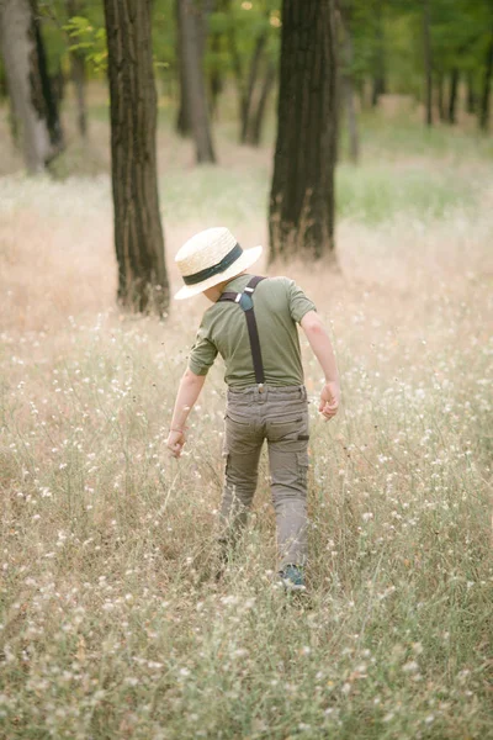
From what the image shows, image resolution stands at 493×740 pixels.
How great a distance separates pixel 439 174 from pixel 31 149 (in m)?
11.2

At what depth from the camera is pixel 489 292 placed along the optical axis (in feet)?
26.7

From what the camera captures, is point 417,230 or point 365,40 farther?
point 365,40

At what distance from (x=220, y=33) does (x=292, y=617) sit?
112 feet

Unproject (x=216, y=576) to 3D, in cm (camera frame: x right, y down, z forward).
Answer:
(-16, 110, 370)

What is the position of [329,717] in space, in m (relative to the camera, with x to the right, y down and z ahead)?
(0.31, 1.29, 2.58)

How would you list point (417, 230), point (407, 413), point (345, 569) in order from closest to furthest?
point (345, 569) → point (407, 413) → point (417, 230)

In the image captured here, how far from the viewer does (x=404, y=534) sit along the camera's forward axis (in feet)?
11.9

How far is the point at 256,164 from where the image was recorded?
973 inches

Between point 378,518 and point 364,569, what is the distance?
0.31 m

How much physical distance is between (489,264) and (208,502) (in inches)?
269

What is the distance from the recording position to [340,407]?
5035mm

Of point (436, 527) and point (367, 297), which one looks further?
point (367, 297)

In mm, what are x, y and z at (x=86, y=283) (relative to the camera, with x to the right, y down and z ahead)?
(-1828, -995, 7949)

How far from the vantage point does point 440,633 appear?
3.06m

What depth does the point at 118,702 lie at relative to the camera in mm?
2629

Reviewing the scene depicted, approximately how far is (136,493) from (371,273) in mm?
6174

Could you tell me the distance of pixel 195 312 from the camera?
7.27 metres

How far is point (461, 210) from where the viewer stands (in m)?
13.4

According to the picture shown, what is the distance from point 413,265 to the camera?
9.86 m

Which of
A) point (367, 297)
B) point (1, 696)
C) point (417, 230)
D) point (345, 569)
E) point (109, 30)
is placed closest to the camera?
point (1, 696)

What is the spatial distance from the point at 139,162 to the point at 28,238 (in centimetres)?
288

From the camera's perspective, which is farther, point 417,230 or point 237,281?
point 417,230
